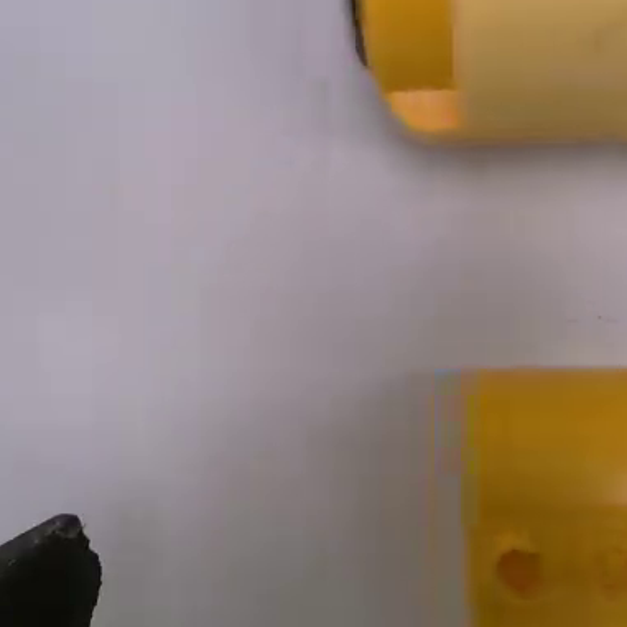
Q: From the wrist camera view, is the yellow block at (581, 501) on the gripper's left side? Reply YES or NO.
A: NO
